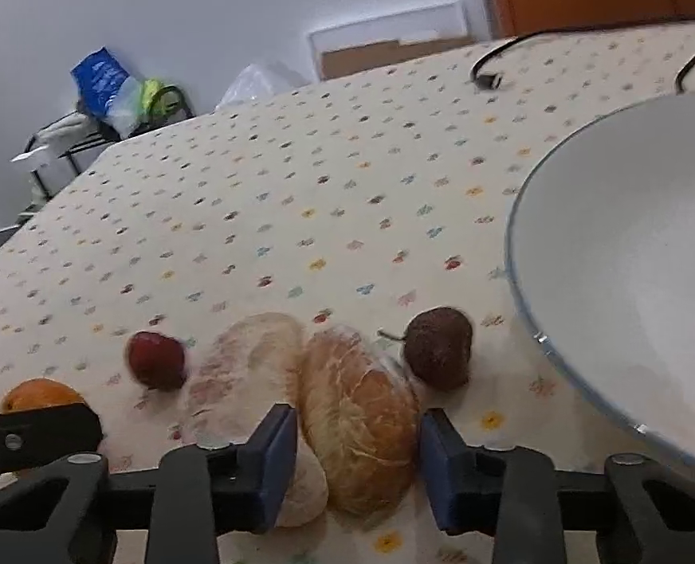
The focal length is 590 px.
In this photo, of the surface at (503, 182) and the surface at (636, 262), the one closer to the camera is the surface at (636, 262).
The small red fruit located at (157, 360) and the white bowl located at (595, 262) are 163 mm apart.
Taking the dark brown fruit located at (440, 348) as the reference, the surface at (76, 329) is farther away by 110 mm.
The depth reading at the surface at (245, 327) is 213 mm.
